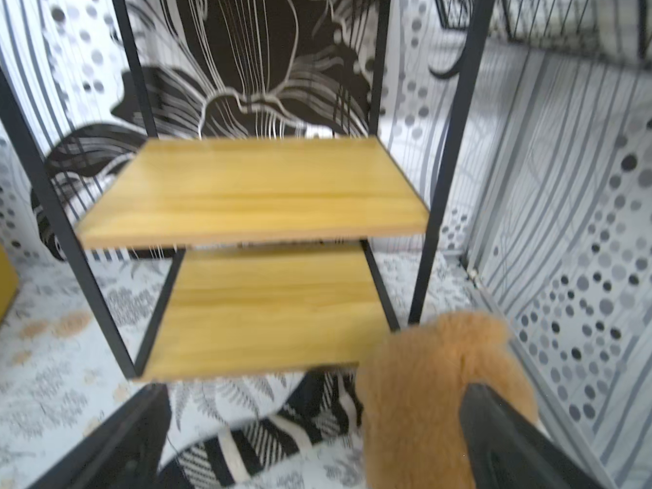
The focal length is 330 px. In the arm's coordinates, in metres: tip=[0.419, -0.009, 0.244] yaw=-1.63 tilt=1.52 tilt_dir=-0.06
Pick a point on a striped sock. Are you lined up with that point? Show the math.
Striped sock: pixel (257, 434)
Where the gripper would land if lowered straight down: below the picture
Error right in the picture ≈ -0.047 m
Error up in the picture ≈ 0.104 m
Picture right, in the arm's axes = (cos(yaw), sin(yaw)) = (cos(-1.63), sin(-1.63)) = (-0.059, -0.998)
Picture up, in the arm's axes = (-sin(yaw), cos(yaw)) = (0.998, -0.059)
Move = error right × picture right + error up × picture up = -0.047 × (-0.059, -0.998) + 0.104 × (0.998, -0.059) = (0.107, 0.041) m
Goal = tip + move = (0.419, -0.009) + (0.107, 0.041) = (0.526, 0.032) m
Distance to move = √(0.107² + 0.041²) = 0.115 m
Lined up (within 0.02 m)? 0.115 ≥ 0.02, so no
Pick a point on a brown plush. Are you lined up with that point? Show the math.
Brown plush: pixel (424, 378)
Where the gripper would land if lowered straight down: below the picture
Error right in the picture ≈ 0.077 m
Error up in the picture ≈ 0.088 m
Picture right, in the arm's axes = (cos(yaw), sin(yaw)) = (cos(-1.63), sin(-1.63)) = (-0.059, -0.998)
Picture up, in the arm's axes = (-sin(yaw), cos(yaw)) = (0.998, -0.059)
Move = error right × picture right + error up × picture up = 0.077 × (-0.059, -0.998) + 0.088 × (0.998, -0.059) = (0.083, -0.082) m
Goal = tip + move = (0.419, -0.009) + (0.083, -0.082) = (0.502, -0.091) m
Distance to move = √(0.083² + (-0.082)²) = 0.117 m
Lined up (within 0.02 m)? 0.117 ≥ 0.02, so no
